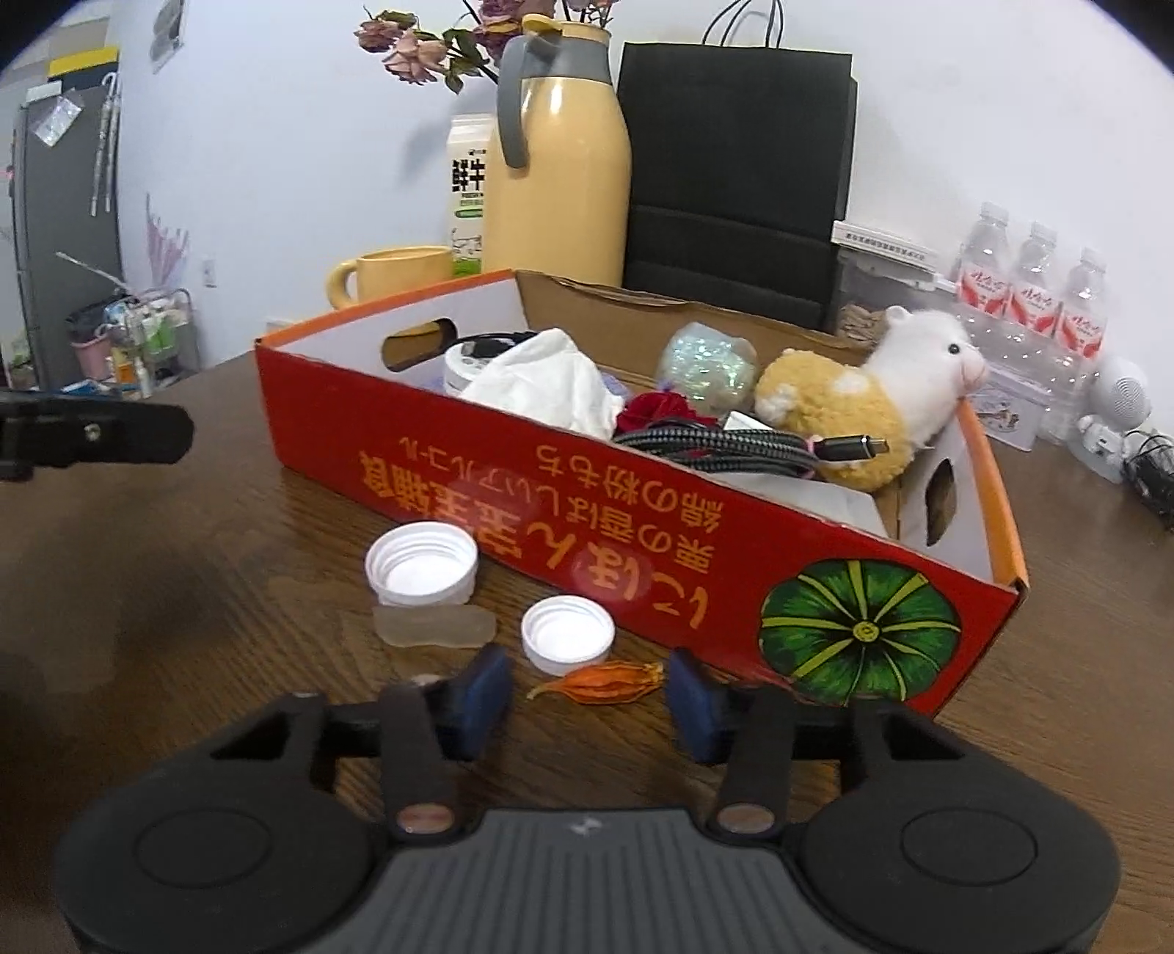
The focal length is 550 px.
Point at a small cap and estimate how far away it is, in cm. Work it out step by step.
Pixel: (569, 634)
Edges: (523, 649), (610, 615)
Apparent size = sqrt((610 - 523)^2 + (649 - 615)^2) = 93 px
True size: about 3.2 cm
Distance from the camera = focal length * true size / apparent size = 550 * 3.2 / 93 = 18.9 cm
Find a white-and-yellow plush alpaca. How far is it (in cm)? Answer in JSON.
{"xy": [902, 395], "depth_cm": 23.7}
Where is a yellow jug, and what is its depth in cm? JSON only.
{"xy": [560, 150], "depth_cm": 38.3}
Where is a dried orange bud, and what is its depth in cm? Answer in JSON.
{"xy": [605, 684], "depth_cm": 15.9}
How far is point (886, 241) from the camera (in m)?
0.37
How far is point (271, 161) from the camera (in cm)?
87.1
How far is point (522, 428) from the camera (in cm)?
16.2
